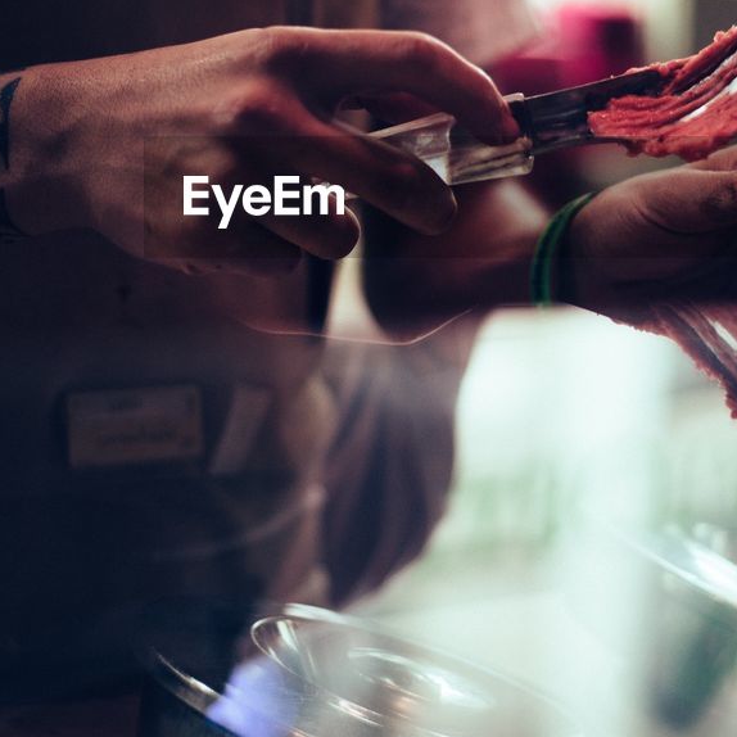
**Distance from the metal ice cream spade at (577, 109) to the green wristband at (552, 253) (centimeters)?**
Roughly 12.8 centimeters in a straight line.

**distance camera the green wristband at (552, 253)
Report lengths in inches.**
I'd estimate 32.5 inches.

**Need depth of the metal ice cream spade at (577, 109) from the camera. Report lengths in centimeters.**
Roughly 71.6 centimeters.

